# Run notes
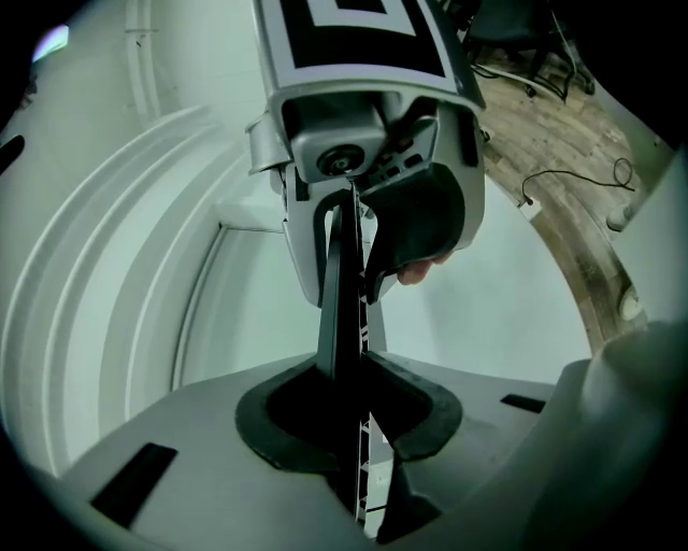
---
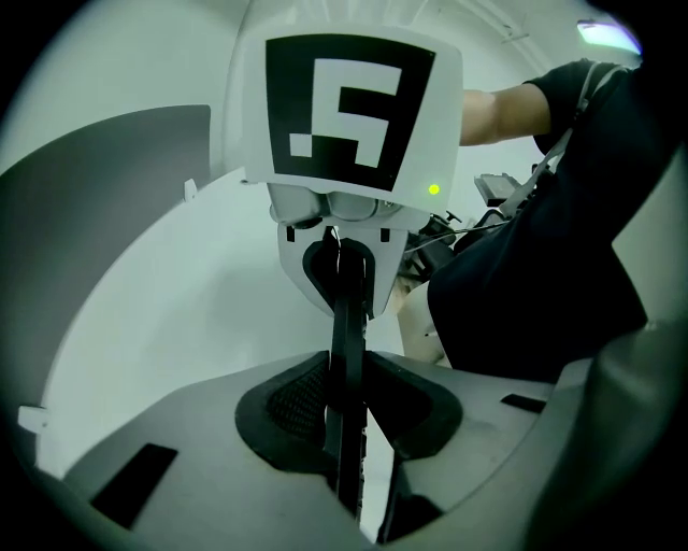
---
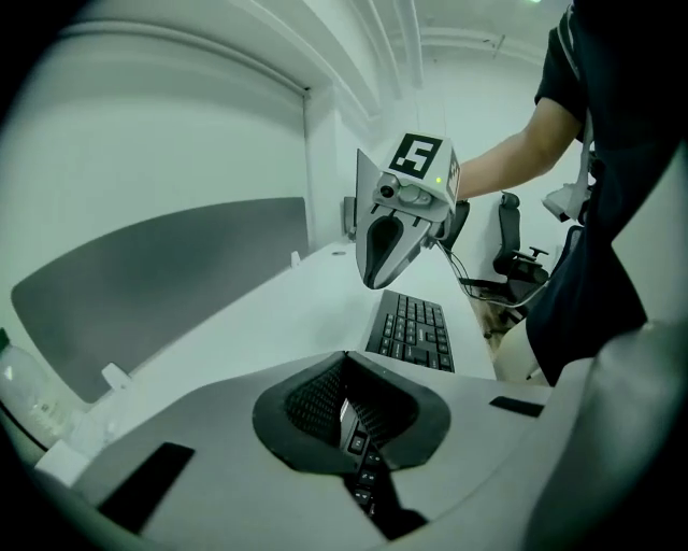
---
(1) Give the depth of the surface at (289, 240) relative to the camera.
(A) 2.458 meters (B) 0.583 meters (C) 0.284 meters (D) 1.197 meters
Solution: B
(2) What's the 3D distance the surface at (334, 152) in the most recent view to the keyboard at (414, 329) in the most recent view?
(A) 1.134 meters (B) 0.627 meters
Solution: A
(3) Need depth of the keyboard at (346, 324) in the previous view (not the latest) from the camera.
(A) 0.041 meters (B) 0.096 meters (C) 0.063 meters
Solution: B
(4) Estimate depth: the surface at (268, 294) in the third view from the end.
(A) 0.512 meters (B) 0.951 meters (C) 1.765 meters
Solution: B
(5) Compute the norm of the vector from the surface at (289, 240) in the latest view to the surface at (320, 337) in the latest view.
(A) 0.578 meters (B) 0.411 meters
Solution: B
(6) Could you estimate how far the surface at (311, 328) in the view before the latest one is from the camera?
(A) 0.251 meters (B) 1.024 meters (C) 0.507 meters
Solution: A
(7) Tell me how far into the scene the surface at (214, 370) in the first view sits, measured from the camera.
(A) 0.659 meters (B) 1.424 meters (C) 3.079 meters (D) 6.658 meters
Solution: A
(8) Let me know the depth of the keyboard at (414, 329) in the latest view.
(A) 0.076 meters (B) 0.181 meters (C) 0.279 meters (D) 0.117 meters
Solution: C
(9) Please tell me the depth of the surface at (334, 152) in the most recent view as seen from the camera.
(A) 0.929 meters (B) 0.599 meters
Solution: A
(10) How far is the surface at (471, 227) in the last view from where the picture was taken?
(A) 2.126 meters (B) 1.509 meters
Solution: B
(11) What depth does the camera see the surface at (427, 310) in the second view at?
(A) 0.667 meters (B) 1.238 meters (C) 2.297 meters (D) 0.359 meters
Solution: D
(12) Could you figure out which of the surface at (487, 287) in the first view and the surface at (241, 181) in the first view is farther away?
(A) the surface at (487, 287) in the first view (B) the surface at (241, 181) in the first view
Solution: B
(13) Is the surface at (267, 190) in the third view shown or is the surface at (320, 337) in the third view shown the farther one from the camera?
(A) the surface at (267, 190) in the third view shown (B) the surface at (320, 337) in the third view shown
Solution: A
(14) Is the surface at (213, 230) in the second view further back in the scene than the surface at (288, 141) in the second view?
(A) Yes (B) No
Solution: A
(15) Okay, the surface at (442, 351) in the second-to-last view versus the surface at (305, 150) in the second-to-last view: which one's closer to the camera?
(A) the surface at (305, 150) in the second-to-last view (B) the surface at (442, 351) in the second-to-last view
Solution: A
